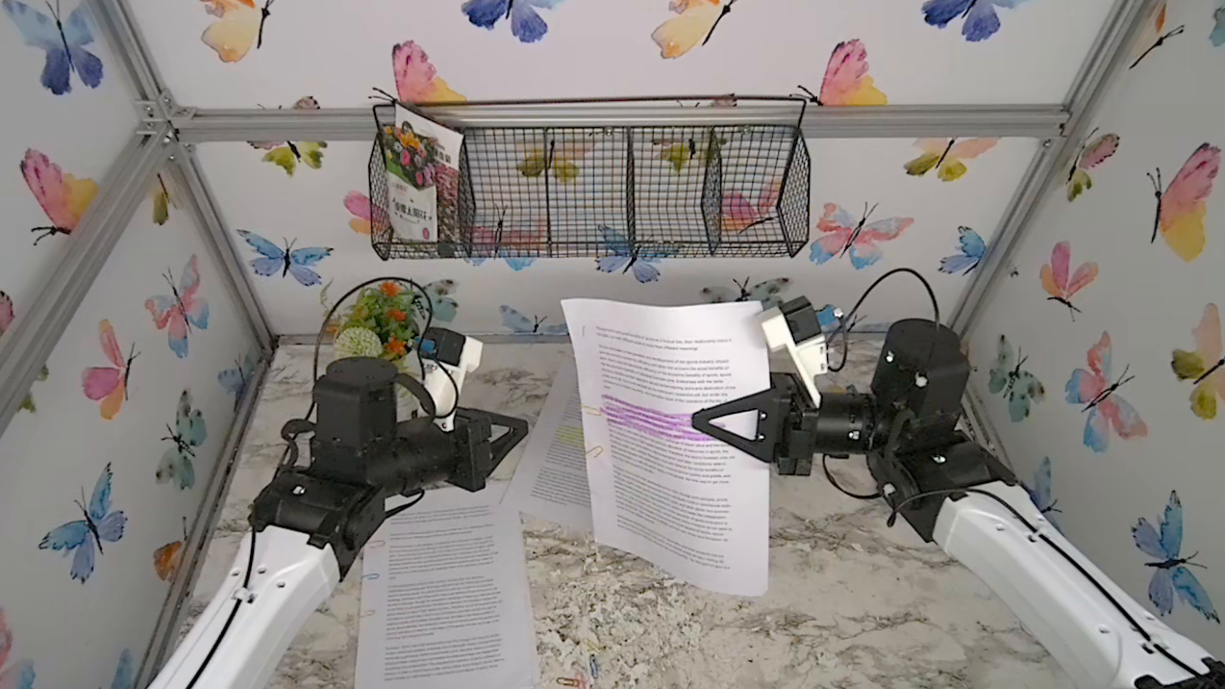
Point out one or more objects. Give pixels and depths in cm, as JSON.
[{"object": "colourful seed packet booklet", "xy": [413, 167], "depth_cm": 91.4}, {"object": "black wire basket", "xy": [552, 179], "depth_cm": 100.1}]
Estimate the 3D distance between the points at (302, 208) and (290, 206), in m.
0.016
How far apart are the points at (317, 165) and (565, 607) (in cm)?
70.1
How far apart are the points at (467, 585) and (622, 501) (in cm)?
28.2
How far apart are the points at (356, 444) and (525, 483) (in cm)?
49.3
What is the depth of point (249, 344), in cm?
122.7
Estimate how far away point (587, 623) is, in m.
0.917
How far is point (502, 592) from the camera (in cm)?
94.4
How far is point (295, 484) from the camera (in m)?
0.560
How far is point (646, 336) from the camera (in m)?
0.673
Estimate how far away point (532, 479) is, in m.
1.050
